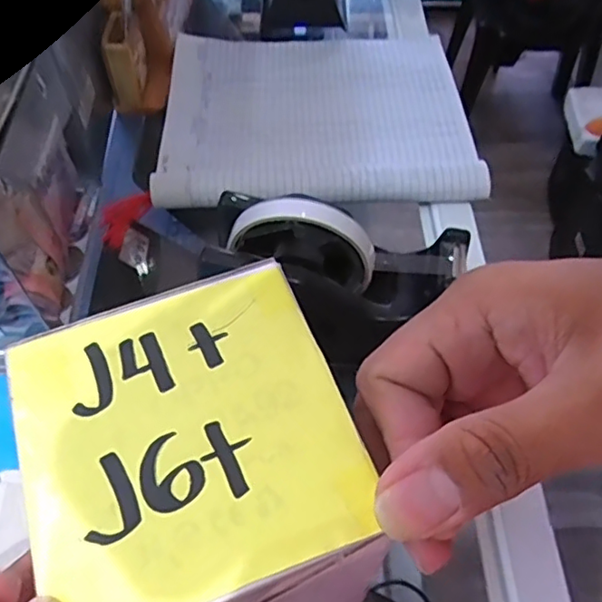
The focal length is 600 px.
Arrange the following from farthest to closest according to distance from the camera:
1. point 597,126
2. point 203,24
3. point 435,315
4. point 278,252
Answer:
1. point 597,126
2. point 203,24
3. point 278,252
4. point 435,315

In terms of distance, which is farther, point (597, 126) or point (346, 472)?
point (597, 126)

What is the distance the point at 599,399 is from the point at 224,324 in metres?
0.110

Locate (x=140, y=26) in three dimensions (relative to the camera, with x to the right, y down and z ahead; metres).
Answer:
(-0.129, -0.222, 0.484)

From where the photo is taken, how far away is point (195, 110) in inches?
19.49

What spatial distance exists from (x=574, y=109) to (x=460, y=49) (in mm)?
451

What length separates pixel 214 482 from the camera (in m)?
0.166

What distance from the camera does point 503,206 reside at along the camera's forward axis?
182.2 cm

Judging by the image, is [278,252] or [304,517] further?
[278,252]

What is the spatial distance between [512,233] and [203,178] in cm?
157.0

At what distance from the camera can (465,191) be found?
438 mm

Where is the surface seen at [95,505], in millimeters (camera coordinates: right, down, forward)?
(-56, 55, 162)

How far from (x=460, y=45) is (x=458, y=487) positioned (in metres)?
1.912

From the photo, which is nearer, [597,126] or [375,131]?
[375,131]

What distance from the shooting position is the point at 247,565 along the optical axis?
154 millimetres

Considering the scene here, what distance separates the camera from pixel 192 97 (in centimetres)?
50.5

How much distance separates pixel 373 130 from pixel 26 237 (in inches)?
10.52

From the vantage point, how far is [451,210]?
44.3cm

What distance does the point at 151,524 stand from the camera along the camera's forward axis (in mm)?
160

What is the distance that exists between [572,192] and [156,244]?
1.279 metres

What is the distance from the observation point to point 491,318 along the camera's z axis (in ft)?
0.567

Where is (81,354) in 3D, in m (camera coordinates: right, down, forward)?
(-0.069, 0.017, 0.188)

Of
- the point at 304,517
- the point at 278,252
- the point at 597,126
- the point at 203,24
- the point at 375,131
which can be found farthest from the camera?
the point at 597,126
